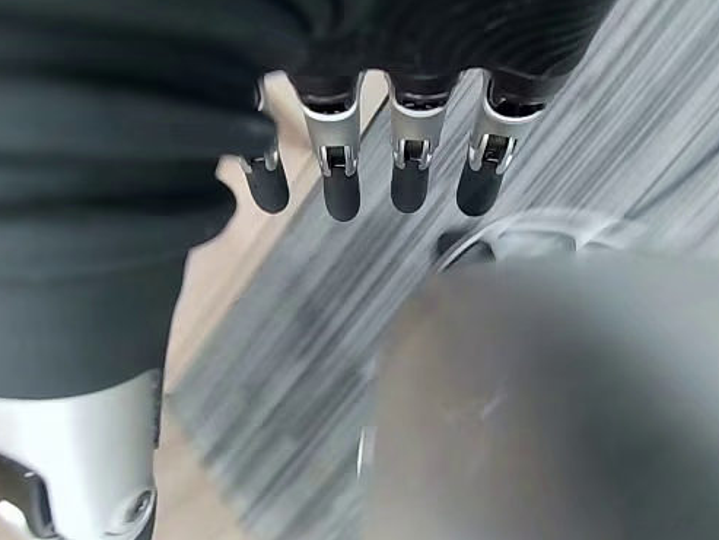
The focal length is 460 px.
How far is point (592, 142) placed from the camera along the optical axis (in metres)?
0.59

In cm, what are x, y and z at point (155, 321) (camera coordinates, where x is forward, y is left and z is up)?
(6.5, 3.0, -0.8)

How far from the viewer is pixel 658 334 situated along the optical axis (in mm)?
191

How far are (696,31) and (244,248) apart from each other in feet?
1.93

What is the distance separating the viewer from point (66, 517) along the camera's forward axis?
6.7 cm

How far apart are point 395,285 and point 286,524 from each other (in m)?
0.40

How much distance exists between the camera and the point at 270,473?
2.154 ft

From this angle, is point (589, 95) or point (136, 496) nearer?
point (136, 496)

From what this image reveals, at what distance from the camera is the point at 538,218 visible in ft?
1.97

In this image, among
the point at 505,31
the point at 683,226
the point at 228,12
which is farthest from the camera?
the point at 683,226

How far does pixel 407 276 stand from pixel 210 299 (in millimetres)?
270

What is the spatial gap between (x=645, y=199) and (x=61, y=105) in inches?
25.89

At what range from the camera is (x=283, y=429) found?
2.144ft

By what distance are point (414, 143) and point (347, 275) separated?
475 mm

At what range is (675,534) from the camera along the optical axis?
130 millimetres

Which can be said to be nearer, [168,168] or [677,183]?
[168,168]

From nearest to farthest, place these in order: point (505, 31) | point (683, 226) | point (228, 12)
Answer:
1. point (228, 12)
2. point (505, 31)
3. point (683, 226)

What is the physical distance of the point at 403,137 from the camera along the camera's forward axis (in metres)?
0.17

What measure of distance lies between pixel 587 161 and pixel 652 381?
487 mm

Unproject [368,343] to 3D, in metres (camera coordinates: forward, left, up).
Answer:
(0.635, -0.012, -0.103)

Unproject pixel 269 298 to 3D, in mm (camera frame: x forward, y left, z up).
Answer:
(655, 132, -42)

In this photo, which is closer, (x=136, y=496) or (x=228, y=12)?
(x=228, y=12)

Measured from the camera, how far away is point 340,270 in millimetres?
639
